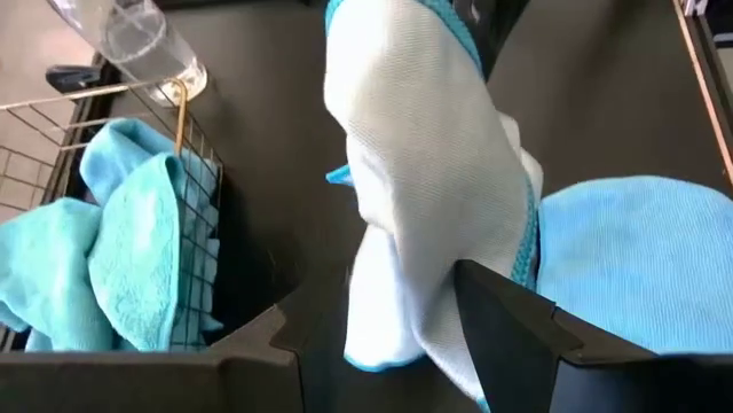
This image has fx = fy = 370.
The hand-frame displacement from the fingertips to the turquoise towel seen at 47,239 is 27.6 cm left, 7.0 cm down and 17.8 cm forward.
